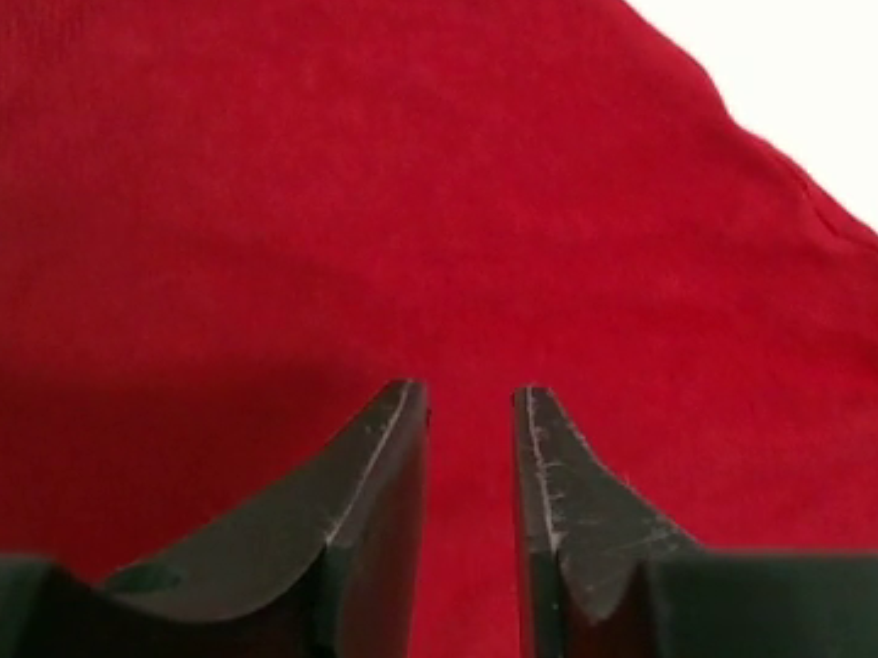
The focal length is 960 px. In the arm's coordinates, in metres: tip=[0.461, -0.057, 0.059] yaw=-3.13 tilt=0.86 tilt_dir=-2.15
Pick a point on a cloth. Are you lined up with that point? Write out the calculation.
Cloth: pixel (213, 120)
Spot straight below the gripper: (351, 347)
Error right in the image ≈ -0.024 m
Error up in the image ≈ 0.043 m
Image right, in the arm's axes = (cos(yaw), sin(yaw)) = (cos(-3.13), sin(-3.13)) = (-1.000, -0.012)
Image up, in the arm's axes = (-sin(yaw), cos(yaw)) = (0.012, -1.000)
Move = error right * image right + error up * image up = -0.024 * (-1.000, -0.012) + 0.043 * (0.012, -1.000) = (0.025, -0.043) m
Target = tip + move = (0.461, -0.057) + (0.025, -0.043) = (0.486, -0.100) m
Length of the move = sqrt(0.025^2 + (-0.043)^2) = 0.050 m
Lined up (within 0.02 m)? 0.050 >= 0.02, so no
